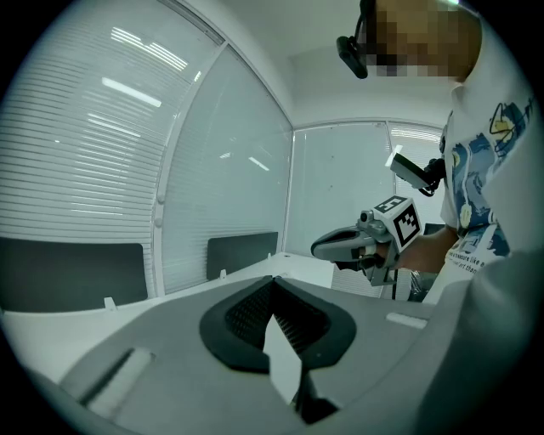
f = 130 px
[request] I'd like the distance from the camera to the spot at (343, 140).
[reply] It's 118.8 centimeters away.
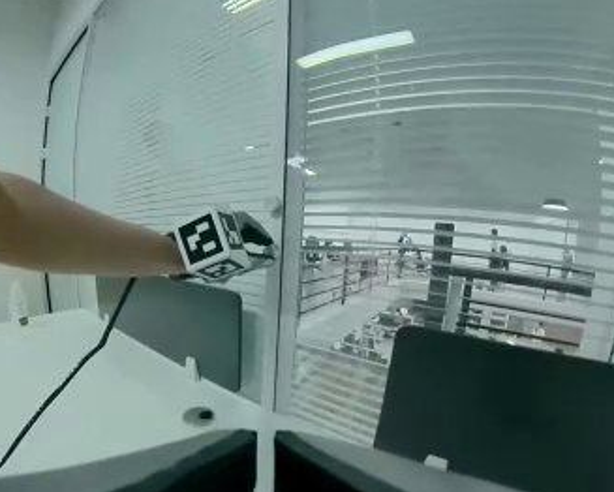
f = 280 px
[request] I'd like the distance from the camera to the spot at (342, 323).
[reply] It's 47.8 centimeters away.
